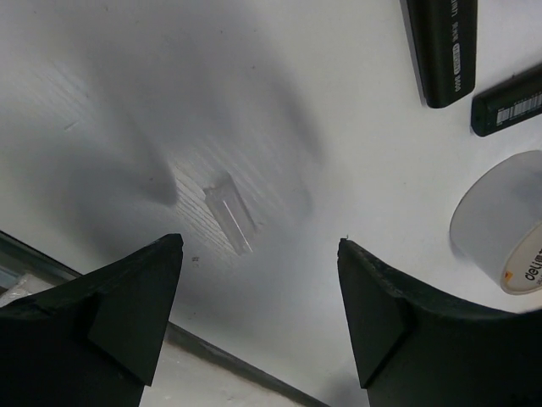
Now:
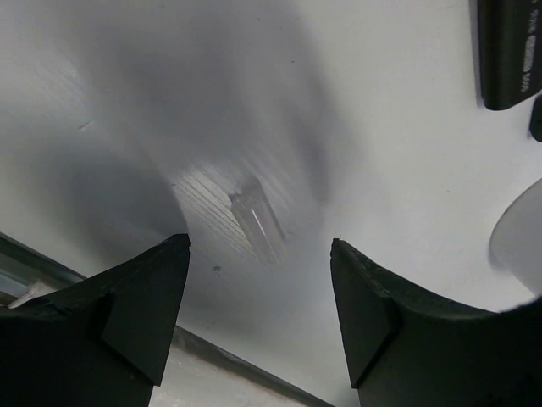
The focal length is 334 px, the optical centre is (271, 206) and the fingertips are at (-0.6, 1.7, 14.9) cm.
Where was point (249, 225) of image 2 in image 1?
[223, 217]
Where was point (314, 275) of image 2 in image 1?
[290, 266]
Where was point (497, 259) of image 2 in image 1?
[458, 248]
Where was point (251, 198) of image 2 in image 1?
[223, 192]
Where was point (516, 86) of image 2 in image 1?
[451, 87]
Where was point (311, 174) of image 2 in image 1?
[278, 169]
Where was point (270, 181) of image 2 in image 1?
[240, 176]
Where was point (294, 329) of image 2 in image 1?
[273, 320]
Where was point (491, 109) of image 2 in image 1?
[433, 108]
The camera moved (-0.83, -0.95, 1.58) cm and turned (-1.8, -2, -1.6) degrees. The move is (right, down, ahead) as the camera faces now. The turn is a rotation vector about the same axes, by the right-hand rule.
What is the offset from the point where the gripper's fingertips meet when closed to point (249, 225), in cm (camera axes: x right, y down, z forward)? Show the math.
Same point in image 1: (223, 217)
Lens distortion: small
With the camera's turn undone = (223, 217) rotated by (1.8, 2, 1.6) degrees = (235, 205)
Parallax in y = 205 - 225 = -20 px
Pixels from centre = 205 - 206 = -1 px
Depth = (focal length * move down - pixels from centre * move ahead) / parallax = (334 * (-0.95) - (-1) * 1.58) / (-20) = (-317.3 - (-1.58)) / (-20) = -315.72 / (-20) = 15.8 cm
Right of the camera = (x - centre x) * depth / focal length = (249 - 271) * 15.8 / 334 = -1.0 cm
Down from the camera = (y - centre y) * depth / focal length = (225 - 206) * 15.8 / 334 = 0.9 cm
Offset = (right, down, depth) - fingertips = (-1.0, 0.9, 15.8) - (-0.6, 1.7, 14.9) = (-0.4, -0.8, 0.9) cm
Between the fingers? maybe
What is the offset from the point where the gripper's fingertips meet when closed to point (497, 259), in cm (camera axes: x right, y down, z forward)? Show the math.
Same point in image 1: (458, 248)
Lens distortion: small
With the camera's turn undone = (458, 248) rotated by (1.8, 2, 1.6) degrees = (472, 244)
Parallax in x = 472 - 497 = -25 px
Pixels from centre = 472 - 271 = 201 px
Depth = (focal length * move right - pixels from centre * move ahead) / parallax = (334 * (-0.83) - 201 * 1.58) / (-25) = (-277.22 - 317.58) / (-25) = -594.8 / (-25) = 23.8 cm
Right of the camera ≈ 16.4 cm
Down from the camera ≈ 3.9 cm
Offset = (right, down, depth) - fingertips = (16.4, 3.9, 23.8) - (-0.6, 1.7, 14.9) = (17.0, 2.2, 8.9) cm
Between the fingers? no
